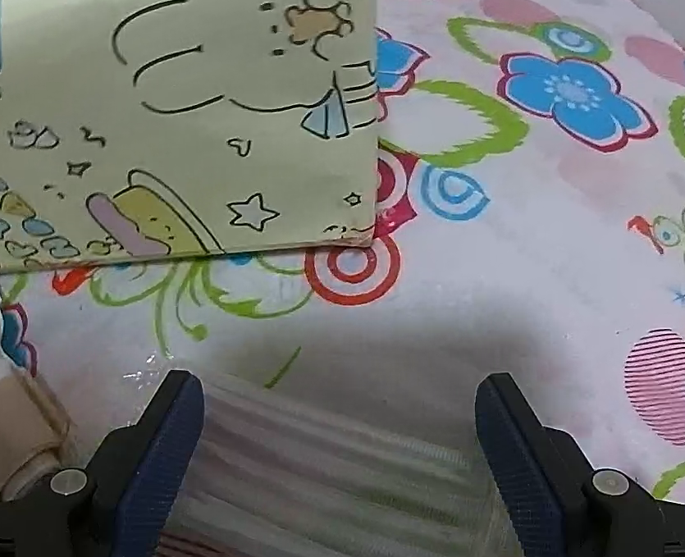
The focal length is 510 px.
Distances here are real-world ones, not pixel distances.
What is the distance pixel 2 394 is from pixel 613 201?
0.216 m

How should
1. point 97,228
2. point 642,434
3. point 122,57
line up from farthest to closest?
point 97,228 > point 642,434 > point 122,57

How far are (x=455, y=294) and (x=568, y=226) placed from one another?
0.052m

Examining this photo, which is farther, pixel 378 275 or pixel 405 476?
pixel 378 275

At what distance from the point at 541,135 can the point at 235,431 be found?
0.538ft

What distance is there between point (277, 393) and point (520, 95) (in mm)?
172

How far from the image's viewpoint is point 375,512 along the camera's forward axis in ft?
0.366

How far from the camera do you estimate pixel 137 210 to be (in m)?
0.132

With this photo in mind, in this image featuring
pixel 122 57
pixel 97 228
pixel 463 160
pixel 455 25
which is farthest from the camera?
pixel 455 25

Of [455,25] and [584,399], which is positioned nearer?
[584,399]

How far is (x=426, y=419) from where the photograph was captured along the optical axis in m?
0.126

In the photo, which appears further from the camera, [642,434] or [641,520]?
[642,434]

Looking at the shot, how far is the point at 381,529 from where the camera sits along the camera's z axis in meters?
0.109

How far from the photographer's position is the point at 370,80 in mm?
110

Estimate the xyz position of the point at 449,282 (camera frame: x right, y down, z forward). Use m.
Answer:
(0.033, 0.001, 0.151)

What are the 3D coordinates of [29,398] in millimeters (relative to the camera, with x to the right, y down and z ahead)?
(-89, 35, 122)

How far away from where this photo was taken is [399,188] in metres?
0.176

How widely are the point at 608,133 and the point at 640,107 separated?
3.9 centimetres

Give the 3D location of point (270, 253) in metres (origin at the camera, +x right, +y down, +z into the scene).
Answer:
(-0.023, -0.008, 0.161)

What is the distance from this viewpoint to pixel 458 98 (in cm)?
21.1

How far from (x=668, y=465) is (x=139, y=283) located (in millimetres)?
169

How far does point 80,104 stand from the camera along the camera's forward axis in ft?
0.331

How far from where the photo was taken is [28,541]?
0.186 ft
